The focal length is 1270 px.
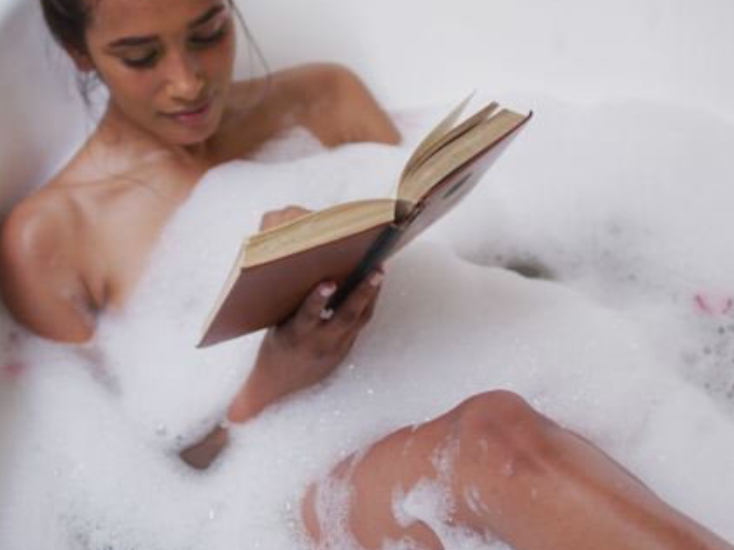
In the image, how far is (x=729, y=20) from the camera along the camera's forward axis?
5.08 feet

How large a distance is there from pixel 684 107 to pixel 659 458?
0.58m

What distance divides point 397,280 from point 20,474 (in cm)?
43

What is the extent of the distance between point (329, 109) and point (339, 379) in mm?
393

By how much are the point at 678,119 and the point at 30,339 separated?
84 centimetres

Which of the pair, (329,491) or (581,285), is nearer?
(329,491)

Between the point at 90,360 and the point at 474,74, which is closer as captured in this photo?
the point at 90,360

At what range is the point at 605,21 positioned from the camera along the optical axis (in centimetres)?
164

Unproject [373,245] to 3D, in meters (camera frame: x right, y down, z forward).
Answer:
(0.00, -0.02, 1.00)

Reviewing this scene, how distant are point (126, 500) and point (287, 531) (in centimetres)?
16

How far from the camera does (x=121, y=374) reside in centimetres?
132

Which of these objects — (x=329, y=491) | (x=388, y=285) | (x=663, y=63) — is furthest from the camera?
(x=663, y=63)

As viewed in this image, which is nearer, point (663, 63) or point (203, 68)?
point (203, 68)

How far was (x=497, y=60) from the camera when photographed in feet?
5.52

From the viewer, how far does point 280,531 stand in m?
1.18

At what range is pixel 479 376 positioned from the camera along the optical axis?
130 centimetres

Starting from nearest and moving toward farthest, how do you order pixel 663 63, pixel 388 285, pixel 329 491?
pixel 329 491 → pixel 388 285 → pixel 663 63

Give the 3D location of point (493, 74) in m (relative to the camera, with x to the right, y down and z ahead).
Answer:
(0.17, -0.27, 1.69)

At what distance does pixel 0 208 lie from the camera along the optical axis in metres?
1.34

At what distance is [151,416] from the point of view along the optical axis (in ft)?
4.25

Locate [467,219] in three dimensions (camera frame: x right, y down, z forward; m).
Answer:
(0.12, -0.07, 1.51)

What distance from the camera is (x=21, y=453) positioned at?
122 centimetres

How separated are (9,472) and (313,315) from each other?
0.33 metres
